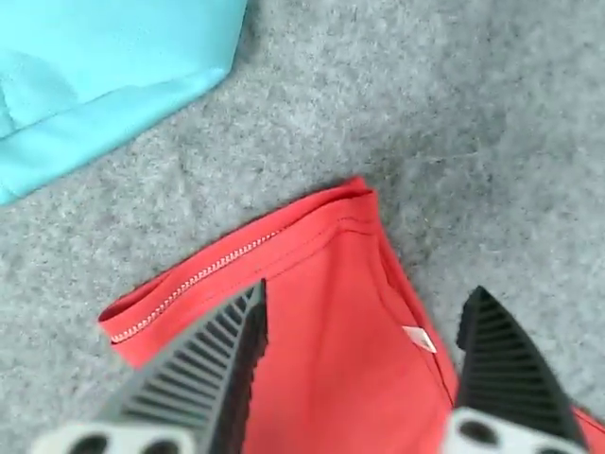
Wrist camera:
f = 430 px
- The spot at pixel 221,427 — depth in mm?
- 81 mm.
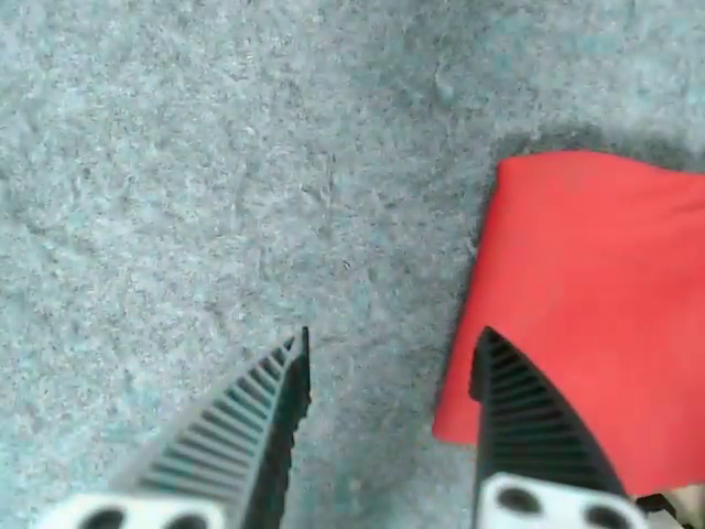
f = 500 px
- The spot at pixel 345,444 — depth in mm?
- 254 mm.
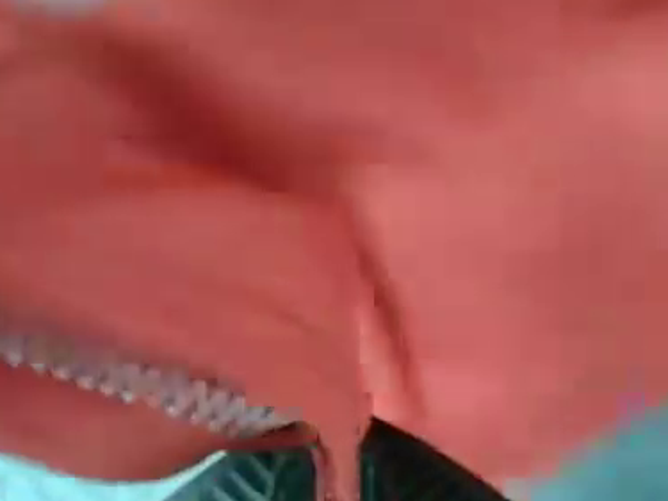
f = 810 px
- The spot at pixel 629,154 — depth in mm?
- 171 mm.
